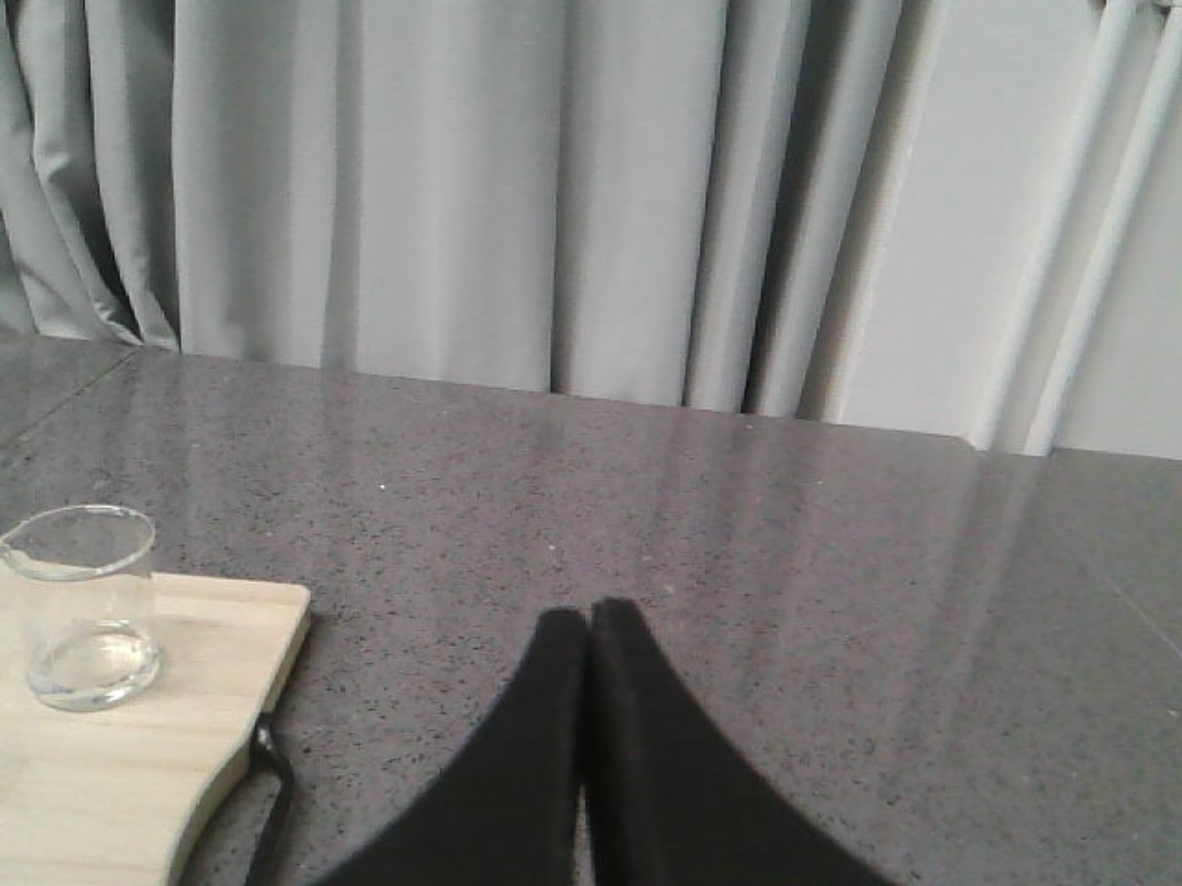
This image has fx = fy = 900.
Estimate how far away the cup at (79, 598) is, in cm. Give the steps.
Real size ~ 7.4 cm
Endpoints: (75, 507), (85, 709)
Size in pixels = sqrt((85 - 75)**2 + (709 - 507)**2) = 202 px
Distance from the camera = focal length * real size / size in pixels = 900 * 7.4 / 202 = 33.0 cm
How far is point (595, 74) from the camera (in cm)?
66.3
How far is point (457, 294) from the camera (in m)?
0.700
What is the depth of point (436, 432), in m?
0.634
